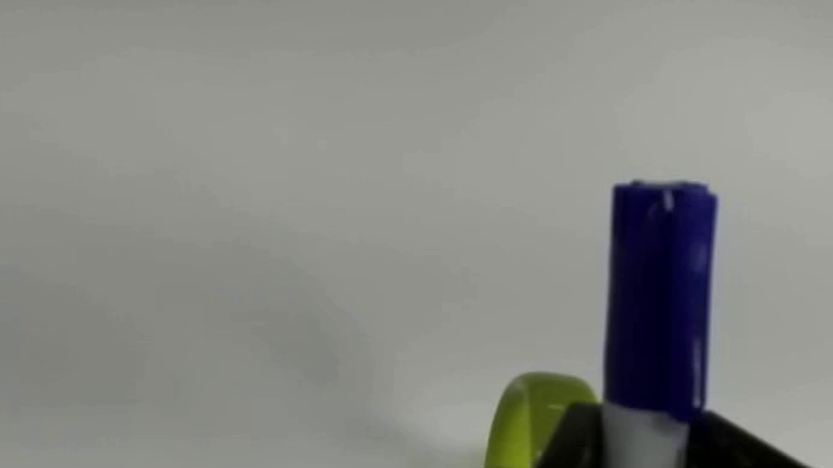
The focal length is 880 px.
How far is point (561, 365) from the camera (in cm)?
27.7
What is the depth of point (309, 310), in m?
0.268
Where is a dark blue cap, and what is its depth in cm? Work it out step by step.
Position in the image: (663, 211)
Edge pixels: (653, 409), (665, 183)
Size in pixels = √((665 − 653)² + (409 − 183)²) = 226 px
True size ≈ 3.9 cm
Distance = focal length × true size ÷ size in pixels = 880 × 3.9 ÷ 226 = 15.2 cm
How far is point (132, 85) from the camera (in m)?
0.279
